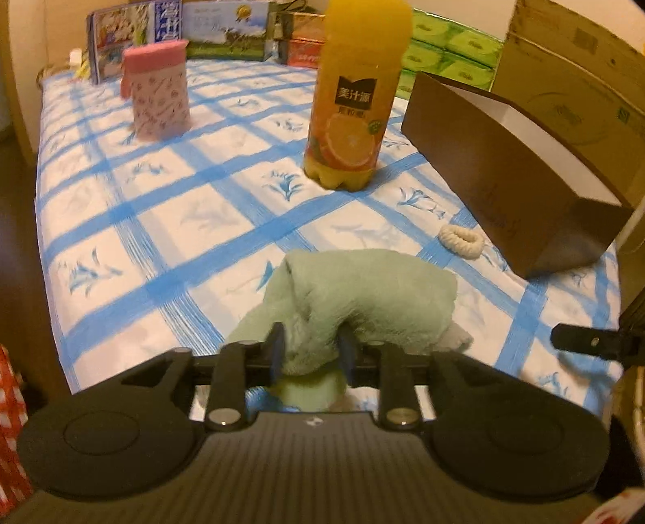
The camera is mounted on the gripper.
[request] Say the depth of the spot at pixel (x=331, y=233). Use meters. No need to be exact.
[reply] I'd estimate 0.28m.
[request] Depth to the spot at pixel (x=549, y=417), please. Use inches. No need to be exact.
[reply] Maybe 2in.
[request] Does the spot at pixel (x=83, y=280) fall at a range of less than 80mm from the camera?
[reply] Nope.
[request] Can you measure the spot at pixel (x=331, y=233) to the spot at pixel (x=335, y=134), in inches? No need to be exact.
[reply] Around 4in, point to point.
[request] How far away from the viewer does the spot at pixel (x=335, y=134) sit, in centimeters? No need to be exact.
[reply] Roughly 29cm.
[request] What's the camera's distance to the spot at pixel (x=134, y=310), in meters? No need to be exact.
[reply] Looks like 0.19m.
